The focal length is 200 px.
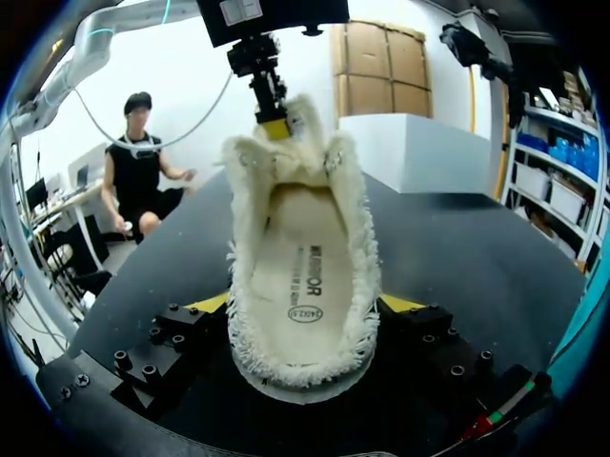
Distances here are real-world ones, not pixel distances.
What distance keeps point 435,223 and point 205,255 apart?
0.905 feet

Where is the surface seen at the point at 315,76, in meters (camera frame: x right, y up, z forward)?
(0.067, 1.082, 1.178)

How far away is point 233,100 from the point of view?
121.8 cm

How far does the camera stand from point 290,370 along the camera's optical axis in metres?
0.07

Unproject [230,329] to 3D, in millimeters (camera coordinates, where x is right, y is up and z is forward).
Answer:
(-34, -47, 78)

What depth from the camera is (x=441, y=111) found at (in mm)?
1200

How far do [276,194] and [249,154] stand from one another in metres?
0.05

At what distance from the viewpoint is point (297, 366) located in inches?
2.74

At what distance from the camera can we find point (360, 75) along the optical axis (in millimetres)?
1101

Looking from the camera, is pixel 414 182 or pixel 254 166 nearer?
pixel 254 166

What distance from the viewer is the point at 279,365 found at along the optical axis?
0.07m

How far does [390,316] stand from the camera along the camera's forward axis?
0.269 ft

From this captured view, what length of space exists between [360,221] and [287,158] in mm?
95

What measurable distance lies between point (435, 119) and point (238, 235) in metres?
1.81

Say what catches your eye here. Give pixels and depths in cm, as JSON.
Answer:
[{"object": "tongue", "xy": [287, 143], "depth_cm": 16.9}]

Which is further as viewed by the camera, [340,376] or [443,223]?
[443,223]

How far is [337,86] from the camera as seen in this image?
116.4 cm

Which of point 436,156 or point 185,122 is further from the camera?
point 185,122
